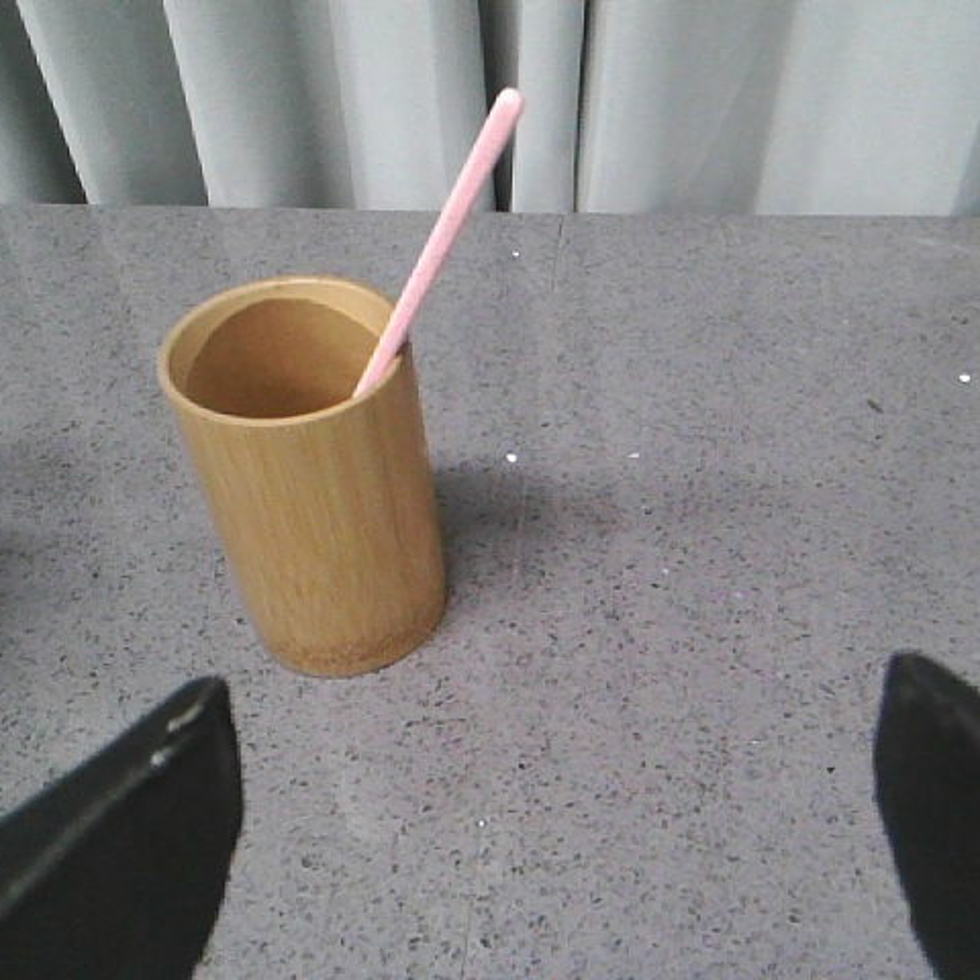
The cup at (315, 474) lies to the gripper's left.
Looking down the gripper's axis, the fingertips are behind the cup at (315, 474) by seven inches.
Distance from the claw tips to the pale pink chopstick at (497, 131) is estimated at seven inches.
